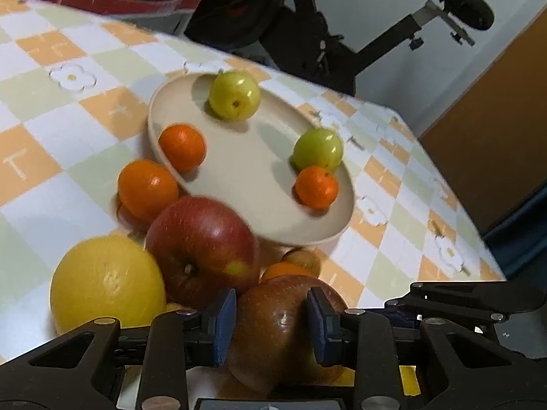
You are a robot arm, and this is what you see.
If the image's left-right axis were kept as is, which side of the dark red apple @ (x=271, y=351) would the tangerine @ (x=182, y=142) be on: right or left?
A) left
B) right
A
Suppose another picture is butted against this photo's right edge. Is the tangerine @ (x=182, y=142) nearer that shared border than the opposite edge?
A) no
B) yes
A
